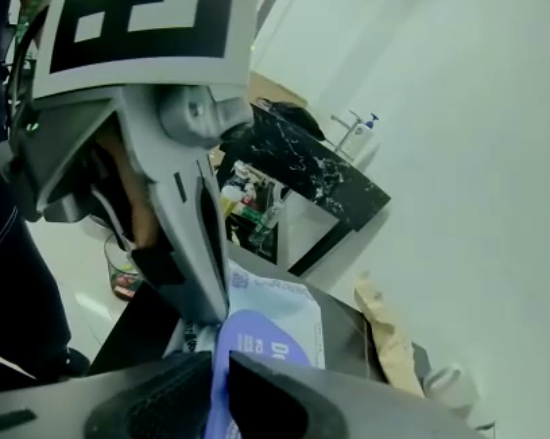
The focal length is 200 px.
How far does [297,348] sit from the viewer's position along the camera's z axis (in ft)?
0.409

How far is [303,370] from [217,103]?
12.7 centimetres

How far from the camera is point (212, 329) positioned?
11.3cm

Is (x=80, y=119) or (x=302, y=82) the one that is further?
(x=302, y=82)

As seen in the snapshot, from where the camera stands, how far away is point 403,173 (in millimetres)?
628

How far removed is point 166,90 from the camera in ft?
0.235

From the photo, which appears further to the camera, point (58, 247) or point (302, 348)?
point (58, 247)

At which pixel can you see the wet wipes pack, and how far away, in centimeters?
[281, 314], 14.3 centimeters

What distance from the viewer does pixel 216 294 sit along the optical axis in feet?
0.372

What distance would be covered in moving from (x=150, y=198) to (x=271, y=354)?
0.113 m

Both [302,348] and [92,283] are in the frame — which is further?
[92,283]

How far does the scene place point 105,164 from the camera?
7.1cm

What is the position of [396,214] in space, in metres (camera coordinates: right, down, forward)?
(0.349, -0.021, 0.575)

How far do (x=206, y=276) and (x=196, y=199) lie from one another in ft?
0.143

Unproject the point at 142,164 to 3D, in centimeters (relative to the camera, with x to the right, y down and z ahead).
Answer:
(-4.7, -2.2, 6.4)

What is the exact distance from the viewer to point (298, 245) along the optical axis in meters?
0.998

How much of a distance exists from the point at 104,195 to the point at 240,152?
1.632 feet

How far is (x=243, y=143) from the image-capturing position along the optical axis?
0.530 metres
